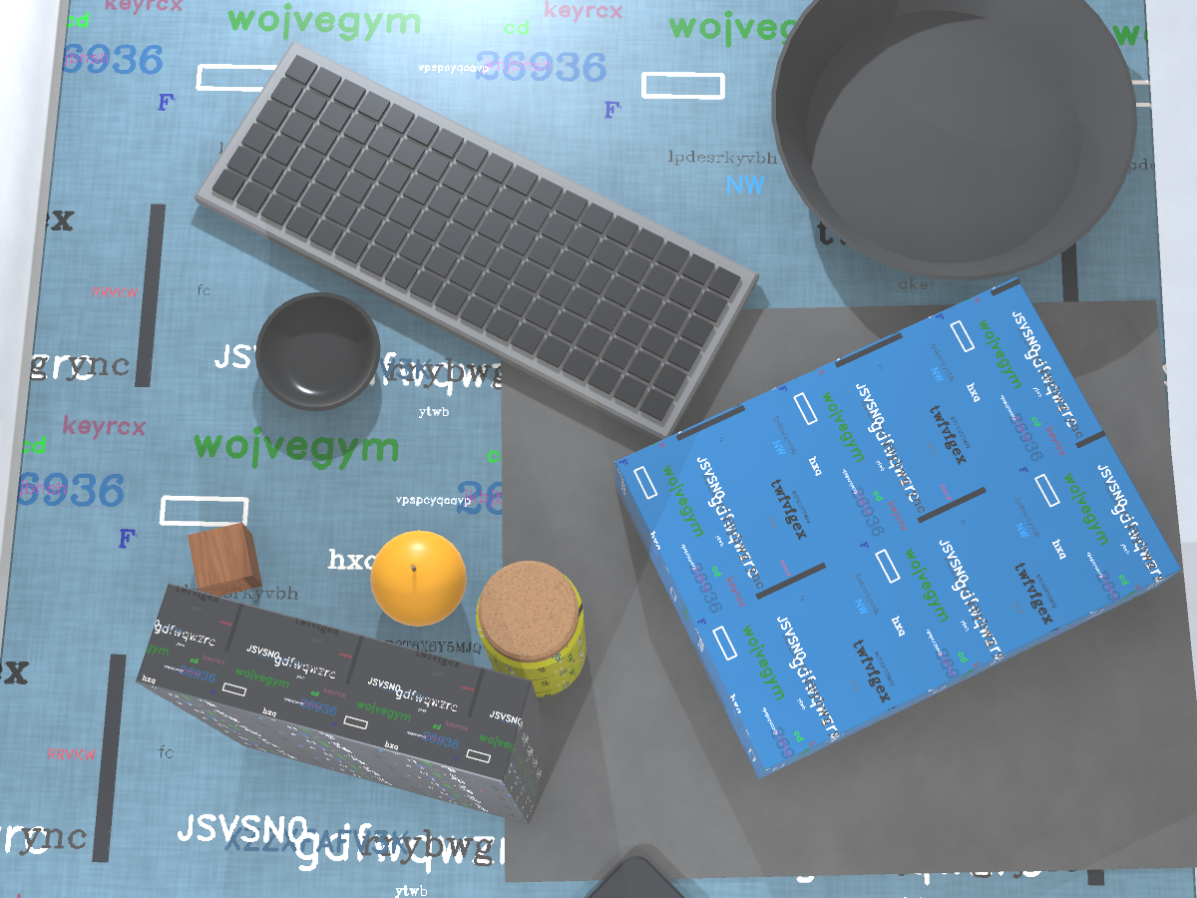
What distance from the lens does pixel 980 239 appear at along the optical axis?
1279mm

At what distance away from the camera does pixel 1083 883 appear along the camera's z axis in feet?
3.851

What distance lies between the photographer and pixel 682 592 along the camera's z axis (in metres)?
1.160

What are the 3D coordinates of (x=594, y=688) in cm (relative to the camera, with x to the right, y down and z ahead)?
(-0.3, 15.1, 120.6)

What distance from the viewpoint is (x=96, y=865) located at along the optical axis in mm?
1181

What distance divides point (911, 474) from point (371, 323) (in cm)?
36.1

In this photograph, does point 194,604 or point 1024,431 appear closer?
point 194,604

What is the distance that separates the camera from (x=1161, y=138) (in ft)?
7.066

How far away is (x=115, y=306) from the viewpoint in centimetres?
127.6

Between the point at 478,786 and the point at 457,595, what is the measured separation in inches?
8.65

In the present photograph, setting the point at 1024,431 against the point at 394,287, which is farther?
the point at 394,287

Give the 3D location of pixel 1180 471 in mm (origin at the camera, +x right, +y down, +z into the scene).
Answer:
(623, 24, 2053)

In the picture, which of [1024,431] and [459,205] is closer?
[1024,431]

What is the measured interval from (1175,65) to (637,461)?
125.9 centimetres

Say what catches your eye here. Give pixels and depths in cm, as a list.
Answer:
- jar (533, 626): 107.1 cm
- keyboard (479, 240): 126.6 cm

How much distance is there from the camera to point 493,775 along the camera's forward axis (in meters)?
0.913

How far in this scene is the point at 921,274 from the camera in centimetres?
123.0

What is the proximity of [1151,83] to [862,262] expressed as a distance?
104.0 cm
